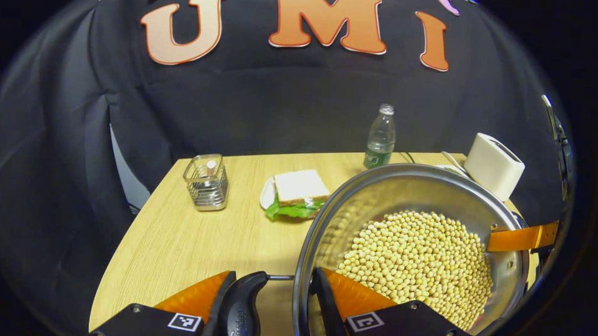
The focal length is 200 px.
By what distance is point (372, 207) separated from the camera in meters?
0.195

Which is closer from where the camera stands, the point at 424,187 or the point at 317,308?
the point at 317,308

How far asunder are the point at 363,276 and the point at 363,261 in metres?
0.018

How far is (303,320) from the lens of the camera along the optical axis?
77 millimetres

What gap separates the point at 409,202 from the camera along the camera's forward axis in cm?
20.7

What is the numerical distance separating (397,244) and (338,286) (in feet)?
0.352

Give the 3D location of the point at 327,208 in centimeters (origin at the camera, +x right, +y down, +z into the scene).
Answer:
(2.1, 3.3, 14.0)

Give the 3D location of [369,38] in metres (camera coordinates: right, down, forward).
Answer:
(0.181, -0.346, 0.358)

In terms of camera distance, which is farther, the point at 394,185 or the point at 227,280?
the point at 394,185

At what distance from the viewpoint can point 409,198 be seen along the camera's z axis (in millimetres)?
205

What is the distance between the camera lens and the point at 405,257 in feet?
0.521

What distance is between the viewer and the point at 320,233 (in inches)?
5.09

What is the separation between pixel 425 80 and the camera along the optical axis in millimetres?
436

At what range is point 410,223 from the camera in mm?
194

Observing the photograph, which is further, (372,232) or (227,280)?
(372,232)

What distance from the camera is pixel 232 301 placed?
0.082 m

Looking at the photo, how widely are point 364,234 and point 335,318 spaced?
131 mm

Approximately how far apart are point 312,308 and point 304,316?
0.012 m

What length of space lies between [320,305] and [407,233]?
0.145 m

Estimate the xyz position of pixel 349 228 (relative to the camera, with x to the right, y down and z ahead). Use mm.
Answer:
(51, 66, 183)

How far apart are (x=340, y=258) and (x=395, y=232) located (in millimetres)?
69
